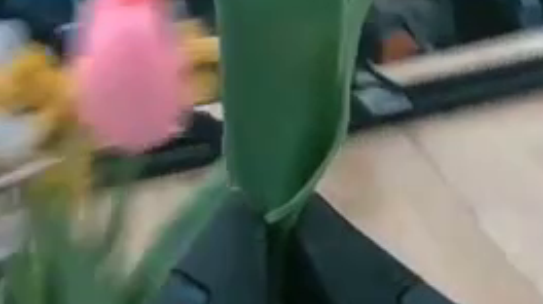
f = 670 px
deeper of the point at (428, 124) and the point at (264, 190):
The point at (428, 124).
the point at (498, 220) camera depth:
62.2cm.
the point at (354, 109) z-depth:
83.0cm.
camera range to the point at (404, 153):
75.9cm.
